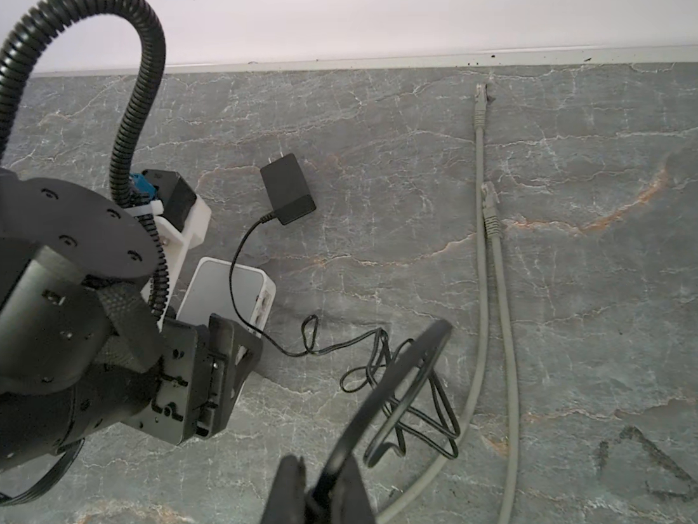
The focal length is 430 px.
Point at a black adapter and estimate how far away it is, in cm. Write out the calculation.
Position in the image: (287, 189)
Edge pixels: (275, 160), (297, 218)
Apparent size = √((297 - 275)² + (218 - 160)²) = 62 px
Actual size ≈ 5.5 cm
Distance = focal length · actual size / apparent size = 430 · 5.5 / 62 = 38.1 cm
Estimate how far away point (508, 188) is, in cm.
34.3
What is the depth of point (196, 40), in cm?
52.3
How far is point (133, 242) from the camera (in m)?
0.182
